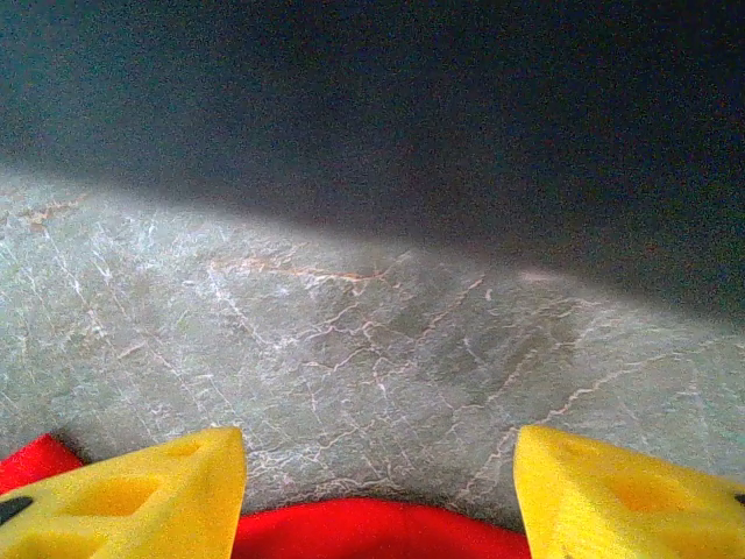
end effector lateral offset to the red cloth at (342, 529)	left 0.011 meters
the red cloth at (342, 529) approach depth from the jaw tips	0.019 meters
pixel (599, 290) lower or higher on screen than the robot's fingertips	higher
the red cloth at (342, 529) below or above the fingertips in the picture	below
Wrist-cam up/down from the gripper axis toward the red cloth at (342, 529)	down
